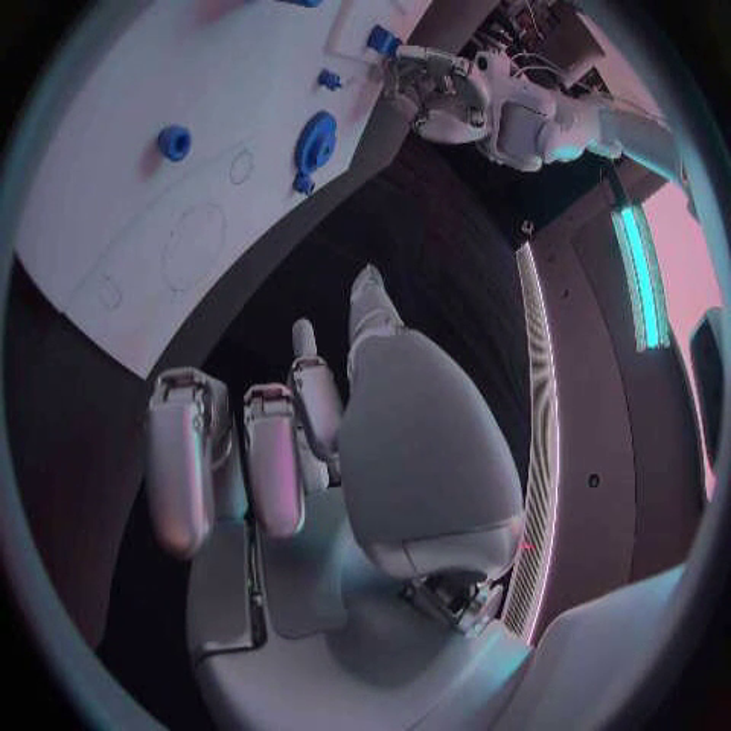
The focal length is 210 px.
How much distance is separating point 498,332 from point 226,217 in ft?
4.35

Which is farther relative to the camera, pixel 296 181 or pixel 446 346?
pixel 446 346

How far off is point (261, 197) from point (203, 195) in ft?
0.24

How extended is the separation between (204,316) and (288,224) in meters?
0.15

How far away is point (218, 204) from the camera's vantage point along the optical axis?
0.12 meters

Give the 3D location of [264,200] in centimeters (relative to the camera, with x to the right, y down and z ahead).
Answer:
(-9.9, -13.5, 17.3)

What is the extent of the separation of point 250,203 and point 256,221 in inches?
1.00

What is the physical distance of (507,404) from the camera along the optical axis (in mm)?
937

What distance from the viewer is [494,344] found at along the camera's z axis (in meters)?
1.00

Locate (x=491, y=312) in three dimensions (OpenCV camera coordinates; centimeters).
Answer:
(79.0, -24.5, 107.7)

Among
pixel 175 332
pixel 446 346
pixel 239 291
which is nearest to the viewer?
pixel 175 332

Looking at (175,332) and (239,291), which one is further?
(239,291)

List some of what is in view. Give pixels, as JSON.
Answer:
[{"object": "board", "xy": [124, 227]}]

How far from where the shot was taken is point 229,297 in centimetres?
20.6

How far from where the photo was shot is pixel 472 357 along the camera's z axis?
86.6cm

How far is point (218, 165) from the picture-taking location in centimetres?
9.8

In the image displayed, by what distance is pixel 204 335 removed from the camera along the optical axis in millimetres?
191

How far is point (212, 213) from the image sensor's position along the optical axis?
0.399 feet
